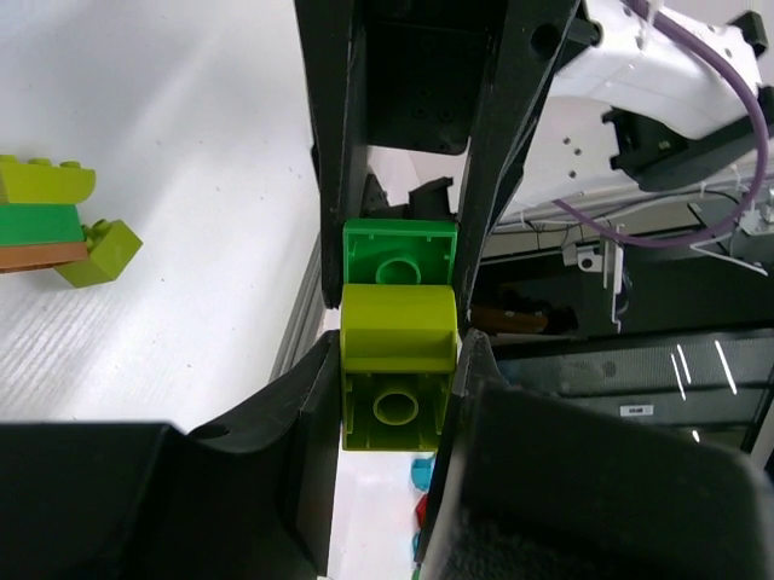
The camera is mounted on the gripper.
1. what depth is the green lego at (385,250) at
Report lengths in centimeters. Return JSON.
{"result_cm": 13.6}
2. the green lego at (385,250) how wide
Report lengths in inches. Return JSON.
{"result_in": 0.8}
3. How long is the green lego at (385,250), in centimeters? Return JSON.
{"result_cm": 3.1}
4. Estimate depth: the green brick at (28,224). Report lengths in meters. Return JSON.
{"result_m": 0.219}
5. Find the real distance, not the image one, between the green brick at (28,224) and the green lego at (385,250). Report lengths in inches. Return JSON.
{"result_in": 7.4}
